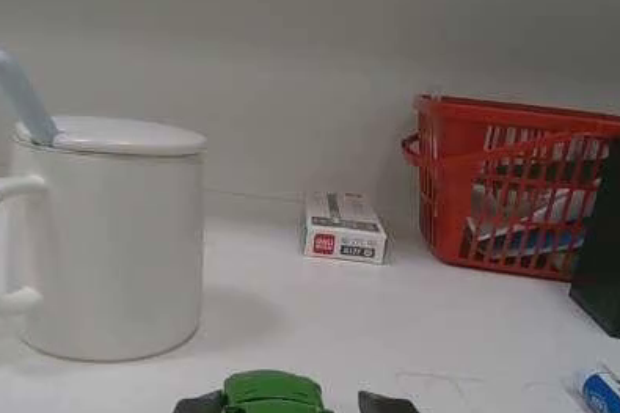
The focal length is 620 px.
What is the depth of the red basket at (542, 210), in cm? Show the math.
Actual span ≈ 12.0 cm
Edges: (534, 277), (555, 109)
Apparent span = √((555 − 534)² + (277 − 109)²) = 169 px
Distance = focal length × actual span / apparent span = 620 × 12.0 / 169 = 44.0 cm
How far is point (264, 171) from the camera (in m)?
0.612
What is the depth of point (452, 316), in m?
0.359
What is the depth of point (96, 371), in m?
0.257
